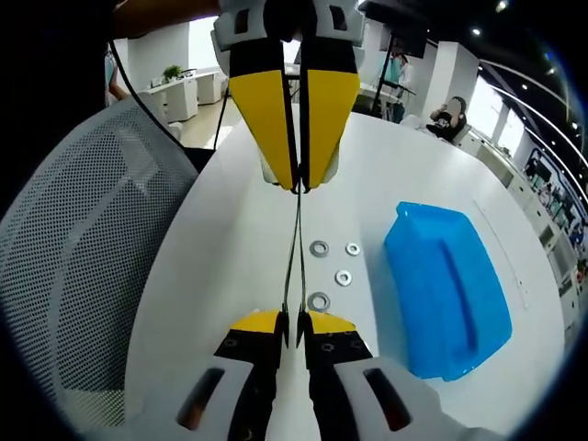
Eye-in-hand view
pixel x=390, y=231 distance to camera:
0.19 m
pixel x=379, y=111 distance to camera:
1.92 m
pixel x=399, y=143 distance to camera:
0.44 m
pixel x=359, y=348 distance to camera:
0.07 m
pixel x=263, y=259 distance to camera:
0.18 m
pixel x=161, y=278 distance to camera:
0.15 m
